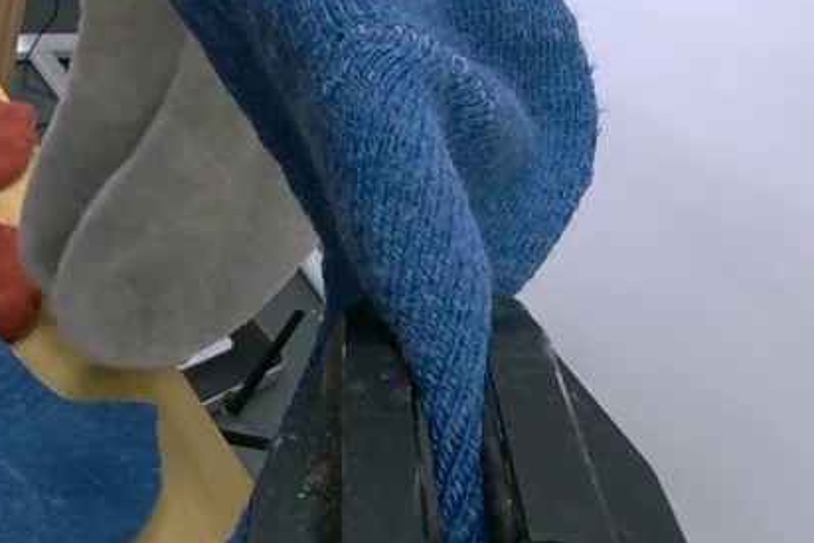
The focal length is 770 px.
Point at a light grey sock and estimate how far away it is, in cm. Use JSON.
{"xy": [131, 34], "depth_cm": 21.9}
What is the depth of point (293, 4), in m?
0.094
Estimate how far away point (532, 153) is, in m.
0.112
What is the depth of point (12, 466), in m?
0.243
